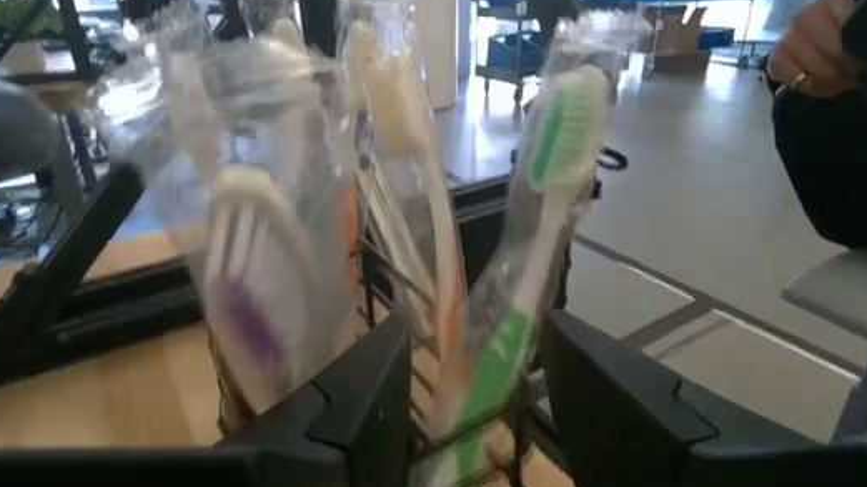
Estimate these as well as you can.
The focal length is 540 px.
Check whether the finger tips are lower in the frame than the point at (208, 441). no
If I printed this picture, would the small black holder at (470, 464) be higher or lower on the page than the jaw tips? lower
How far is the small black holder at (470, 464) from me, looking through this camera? 14.4 cm
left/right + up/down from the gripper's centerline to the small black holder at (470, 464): left by 0.0 cm, down by 5.4 cm
